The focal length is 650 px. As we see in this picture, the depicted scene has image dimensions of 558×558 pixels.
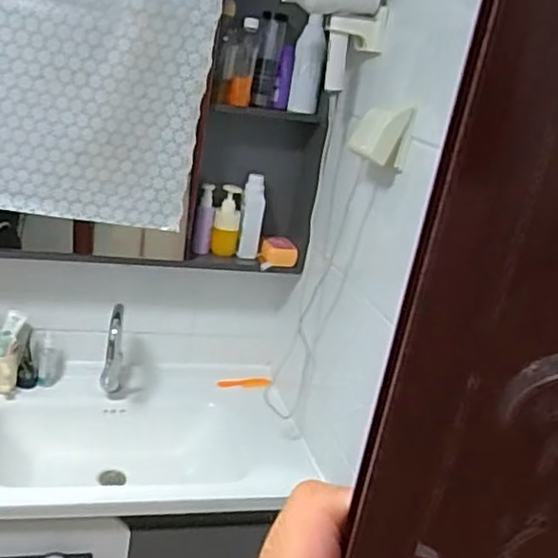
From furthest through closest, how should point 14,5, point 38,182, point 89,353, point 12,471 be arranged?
1. point 89,353
2. point 12,471
3. point 38,182
4. point 14,5

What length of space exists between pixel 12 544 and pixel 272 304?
748mm

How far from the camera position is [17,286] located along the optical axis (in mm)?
1349

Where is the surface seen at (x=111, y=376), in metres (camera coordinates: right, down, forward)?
(-0.367, 0.214, 1.392)

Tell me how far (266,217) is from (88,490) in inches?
27.20

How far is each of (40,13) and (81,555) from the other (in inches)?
38.48

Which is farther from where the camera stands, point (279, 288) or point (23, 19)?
point (279, 288)

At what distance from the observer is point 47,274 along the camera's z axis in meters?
1.33

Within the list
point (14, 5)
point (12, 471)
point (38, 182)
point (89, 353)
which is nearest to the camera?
point (14, 5)

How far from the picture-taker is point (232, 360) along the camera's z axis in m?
1.62

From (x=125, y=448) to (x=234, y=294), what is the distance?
423 mm

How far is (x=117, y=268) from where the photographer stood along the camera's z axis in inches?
53.22

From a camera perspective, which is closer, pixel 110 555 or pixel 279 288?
pixel 110 555

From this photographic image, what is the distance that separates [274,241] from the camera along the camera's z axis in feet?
4.84

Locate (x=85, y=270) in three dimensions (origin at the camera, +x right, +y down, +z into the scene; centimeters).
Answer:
(-41.1, -1.8, 134.0)

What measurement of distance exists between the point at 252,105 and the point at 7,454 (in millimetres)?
913

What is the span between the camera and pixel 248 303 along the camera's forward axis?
5.017 feet

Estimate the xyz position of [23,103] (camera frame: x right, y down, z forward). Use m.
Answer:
(-0.474, -0.327, 1.155)

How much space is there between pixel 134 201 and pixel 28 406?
0.52 m

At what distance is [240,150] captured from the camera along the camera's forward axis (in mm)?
1398

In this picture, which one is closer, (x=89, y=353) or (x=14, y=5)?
(x=14, y=5)

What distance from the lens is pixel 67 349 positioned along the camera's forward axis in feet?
4.88

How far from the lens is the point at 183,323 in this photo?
5.000 feet
